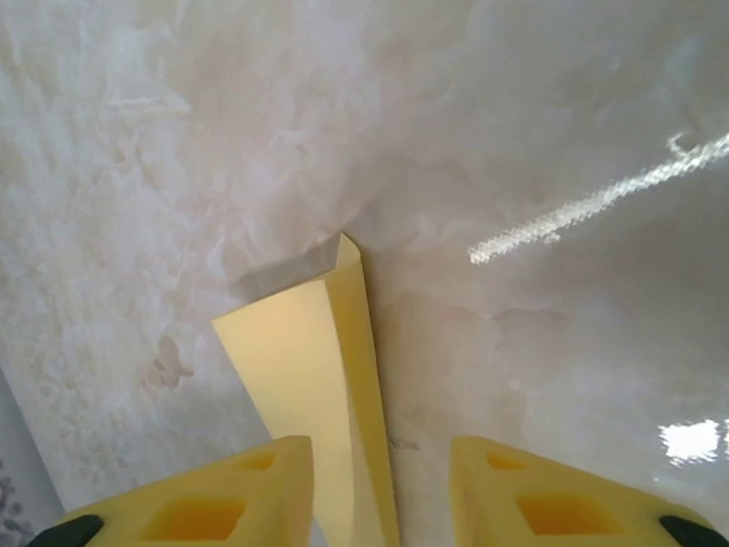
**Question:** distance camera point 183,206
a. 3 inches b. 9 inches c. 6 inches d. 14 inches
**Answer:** b

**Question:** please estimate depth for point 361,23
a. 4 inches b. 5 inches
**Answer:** b

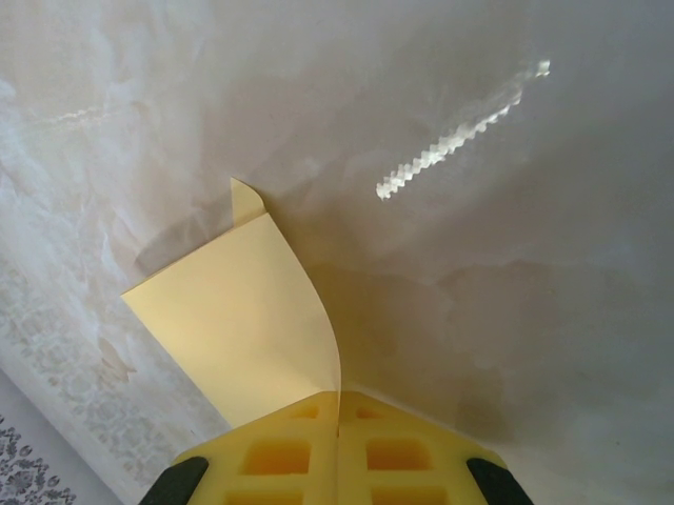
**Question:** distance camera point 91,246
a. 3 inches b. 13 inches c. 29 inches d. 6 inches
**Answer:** d

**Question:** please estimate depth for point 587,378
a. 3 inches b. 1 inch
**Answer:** a

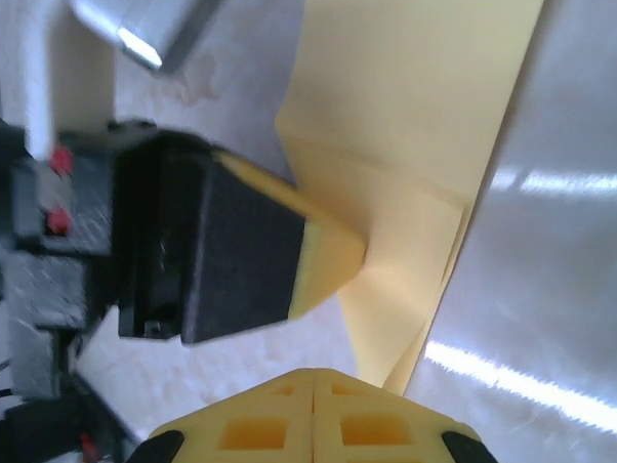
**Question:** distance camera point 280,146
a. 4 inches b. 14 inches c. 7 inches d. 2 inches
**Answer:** c

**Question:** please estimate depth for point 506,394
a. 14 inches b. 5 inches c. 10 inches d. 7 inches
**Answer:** b

